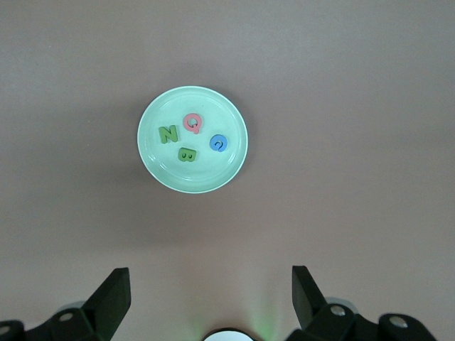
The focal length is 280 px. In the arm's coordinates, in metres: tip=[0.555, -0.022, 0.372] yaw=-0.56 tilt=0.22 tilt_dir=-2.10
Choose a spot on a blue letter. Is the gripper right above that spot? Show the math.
Blue letter: at (220, 143)
Going straight down, the gripper lands at: (219, 138)
Error right in the image ≈ 0.001 m
Error up in the image ≈ -0.010 m
Image right, in the arm's axes = (cos(yaw), sin(yaw)) = (cos(-0.56), sin(-0.56)) = (0.847, -0.531)
Image up, in the arm's axes = (-sin(yaw), cos(yaw)) = (0.531, 0.847)
Move = error right × image right + error up × image up = 0.001 × (0.847, -0.531) + (-0.010) × (0.531, 0.847) = (-0.004, -0.009) m
Goal = tip + move = (0.555, -0.022) + (-0.004, -0.009) = (0.551, -0.031) m
Distance to move = √((-0.004)² + (-0.009)²) = 0.010 m
Lined up (within 0.02 m)? 0.010 < 0.02, so yes
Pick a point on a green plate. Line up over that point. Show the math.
Green plate: at (193, 139)
Going straight down, the gripper lands at: (219, 138)
Error right in the image ≈ -0.049 m
Error up in the image ≈ -0.001 m
Image right, in the arm's axes = (cos(yaw), sin(yaw)) = (cos(-0.56), sin(-0.56)) = (0.847, -0.531)
Image up, in the arm's axes = (-sin(yaw), cos(yaw)) = (0.531, 0.847)
Move = error right × image right + error up × image up = -0.049 × (0.847, -0.531) + (-0.001) × (0.531, 0.847) = (-0.042, 0.025) m
Goal = tip + move = (0.555, -0.022) + (-0.042, 0.025) = (0.513, 0.003) m
Distance to move = √((-0.042)² + 0.025²) = 0.049 m
Lined up already (within 0.02 m)? 0.049 ≥ 0.02, so no
